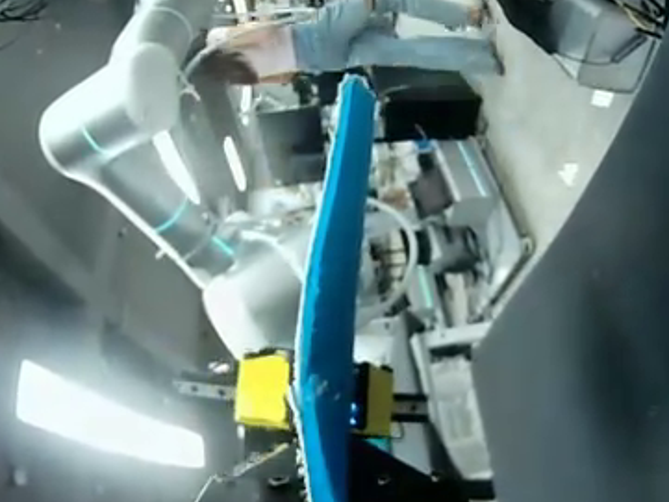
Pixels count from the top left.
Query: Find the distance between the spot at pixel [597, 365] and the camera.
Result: 0.261 m
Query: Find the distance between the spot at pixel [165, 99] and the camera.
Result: 0.439 m
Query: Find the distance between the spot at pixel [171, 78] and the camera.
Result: 0.452 m
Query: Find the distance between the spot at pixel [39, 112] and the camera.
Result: 2.261 m
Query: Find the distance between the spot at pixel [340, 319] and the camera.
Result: 0.085 m
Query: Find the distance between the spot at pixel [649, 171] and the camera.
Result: 0.187 m
